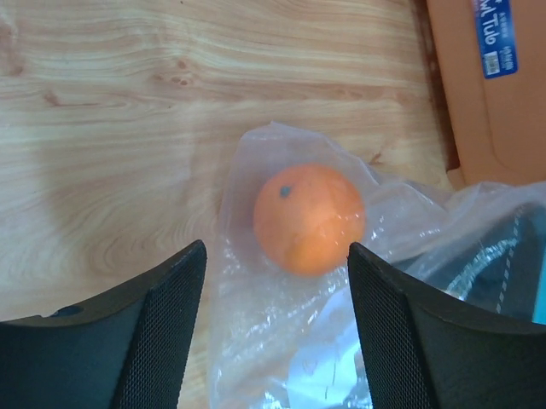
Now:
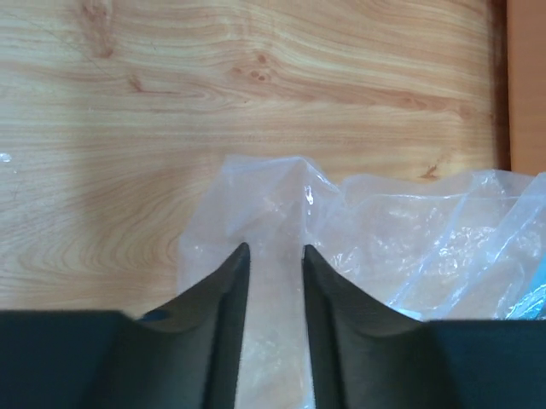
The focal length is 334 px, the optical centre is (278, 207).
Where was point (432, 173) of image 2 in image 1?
[378, 159]
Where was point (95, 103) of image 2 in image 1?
[10, 120]
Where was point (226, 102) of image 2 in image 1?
[149, 109]
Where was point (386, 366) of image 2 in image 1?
on the gripper
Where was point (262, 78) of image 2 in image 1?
[184, 83]
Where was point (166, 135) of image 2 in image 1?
[90, 145]
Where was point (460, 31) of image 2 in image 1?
[385, 23]
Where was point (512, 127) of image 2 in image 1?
[450, 108]
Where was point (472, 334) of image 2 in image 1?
on the gripper
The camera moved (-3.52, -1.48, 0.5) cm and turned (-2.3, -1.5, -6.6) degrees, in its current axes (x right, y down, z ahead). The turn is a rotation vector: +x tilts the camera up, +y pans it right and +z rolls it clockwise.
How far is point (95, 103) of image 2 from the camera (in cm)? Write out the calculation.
Same point in image 1: (10, 120)
Lens distortion: small
Without the rotation = (10, 120) rotated by (2.3, 1.5, 6.6) degrees = (33, 78)
Shift in x = 33 - 95 = -62 px
Pixels from centre = 33 - 278 = -245 px
Depth = (focal length * move right - pixels from centre * move ahead) / shift = (334 * (-3.52) - (-245) * 0.5) / (-62) = (-1175.68 - (-122.5)) / (-62) = -1053.18 / (-62) = 17.0 cm
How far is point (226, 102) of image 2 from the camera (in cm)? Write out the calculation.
Same point in image 1: (149, 109)
Lens distortion: small
Without the rotation = (149, 109) rotated by (2.3, 1.5, 6.6) degrees = (170, 81)
Shift in x = 170 - 226 = -56 px
Pixels from centre = 170 - 278 = -108 px
Depth = (focal length * move right - pixels from centre * move ahead) / shift = (334 * (-3.52) - (-108) * 0.5) / (-56) = (-1175.68 - (-54)) / (-56) = -1121.68 / (-56) = 20.0 cm
